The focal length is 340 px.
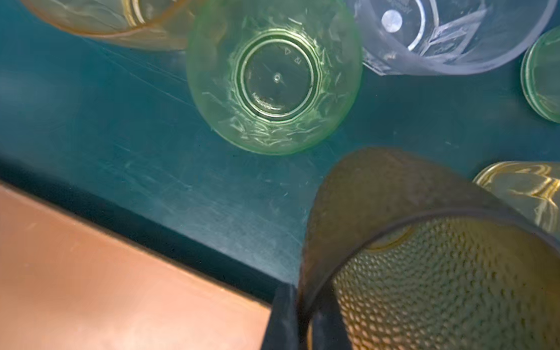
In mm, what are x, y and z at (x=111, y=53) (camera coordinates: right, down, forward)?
(-107, -73, 208)

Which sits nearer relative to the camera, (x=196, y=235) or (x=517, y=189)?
(x=517, y=189)

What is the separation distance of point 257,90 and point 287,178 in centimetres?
5.6

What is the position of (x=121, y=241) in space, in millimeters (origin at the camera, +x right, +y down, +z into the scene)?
(-96, 35, 220)

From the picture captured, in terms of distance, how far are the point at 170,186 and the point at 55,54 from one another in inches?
4.17

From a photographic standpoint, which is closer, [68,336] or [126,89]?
[126,89]

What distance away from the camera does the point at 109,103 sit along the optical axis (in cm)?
21.3

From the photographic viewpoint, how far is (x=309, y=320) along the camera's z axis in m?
0.085

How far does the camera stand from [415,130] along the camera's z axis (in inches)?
8.46

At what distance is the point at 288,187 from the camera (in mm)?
221

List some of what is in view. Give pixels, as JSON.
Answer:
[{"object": "dimpled dark brown glass", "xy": [449, 299]}]

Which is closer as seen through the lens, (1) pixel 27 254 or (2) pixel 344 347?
(2) pixel 344 347

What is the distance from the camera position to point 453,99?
0.212 metres

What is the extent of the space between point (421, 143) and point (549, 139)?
8.5cm

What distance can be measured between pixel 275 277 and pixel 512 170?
0.517ft

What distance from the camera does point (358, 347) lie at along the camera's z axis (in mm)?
118

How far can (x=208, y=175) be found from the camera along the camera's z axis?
0.723 feet

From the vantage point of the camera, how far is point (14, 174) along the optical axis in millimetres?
221
